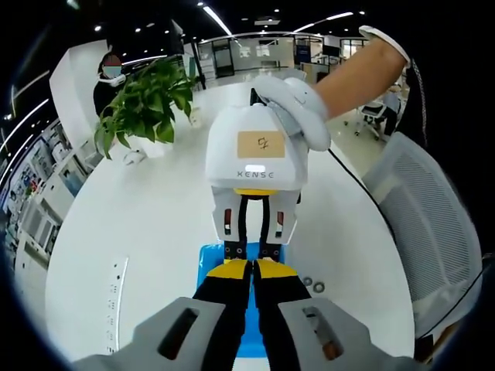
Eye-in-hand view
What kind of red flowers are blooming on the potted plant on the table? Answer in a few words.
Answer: No red flowers, just green leaves.
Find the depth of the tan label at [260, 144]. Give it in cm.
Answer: 8.6
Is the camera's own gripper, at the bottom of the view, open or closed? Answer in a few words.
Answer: Closed, or very nearly so.
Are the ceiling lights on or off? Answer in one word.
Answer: On
